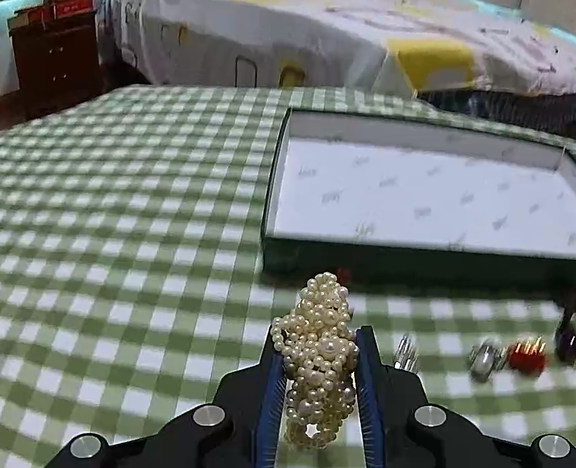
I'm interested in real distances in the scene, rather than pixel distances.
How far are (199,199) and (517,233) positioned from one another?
27.0 cm

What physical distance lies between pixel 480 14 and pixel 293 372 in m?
1.743

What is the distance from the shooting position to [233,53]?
897 mm

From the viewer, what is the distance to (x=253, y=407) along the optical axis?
8.0 centimetres

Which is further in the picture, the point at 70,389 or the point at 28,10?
the point at 28,10

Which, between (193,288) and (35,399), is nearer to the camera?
(35,399)

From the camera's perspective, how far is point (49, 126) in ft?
1.456

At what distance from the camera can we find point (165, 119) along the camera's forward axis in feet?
1.484

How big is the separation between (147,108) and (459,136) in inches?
14.76

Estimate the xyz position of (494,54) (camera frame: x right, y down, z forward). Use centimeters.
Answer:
(41.8, -37.3, 69.9)

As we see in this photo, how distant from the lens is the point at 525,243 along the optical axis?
0.969 ft

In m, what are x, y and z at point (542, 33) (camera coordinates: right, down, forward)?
(0.983, -0.802, 1.226)

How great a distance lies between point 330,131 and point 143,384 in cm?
30.8

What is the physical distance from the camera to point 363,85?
1.977 ft

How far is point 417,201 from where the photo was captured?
13.22 inches

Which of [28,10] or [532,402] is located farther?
[28,10]

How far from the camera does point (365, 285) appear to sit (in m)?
0.259

